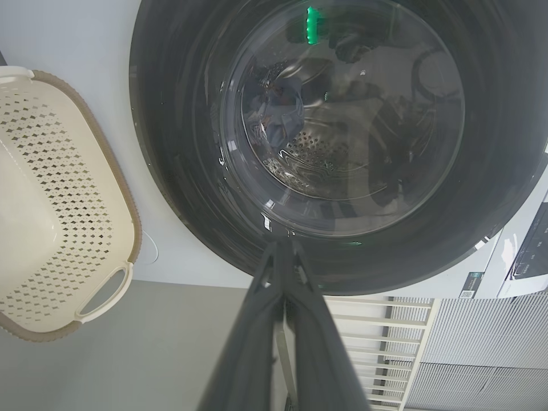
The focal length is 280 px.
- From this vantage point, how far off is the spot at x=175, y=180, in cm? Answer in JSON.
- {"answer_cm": 36.5}
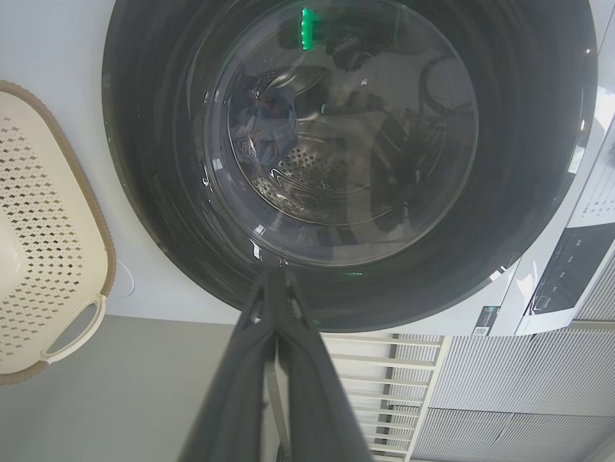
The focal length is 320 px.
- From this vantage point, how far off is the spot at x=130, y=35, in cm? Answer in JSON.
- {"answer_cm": 25.9}
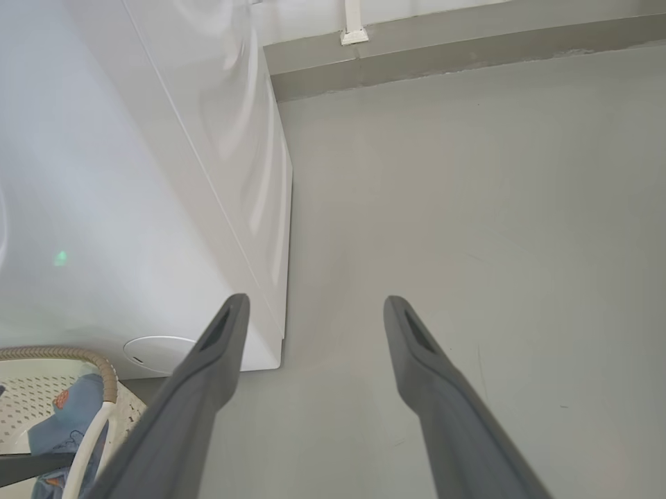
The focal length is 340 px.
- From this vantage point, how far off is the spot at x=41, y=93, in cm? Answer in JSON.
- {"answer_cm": 13.6}
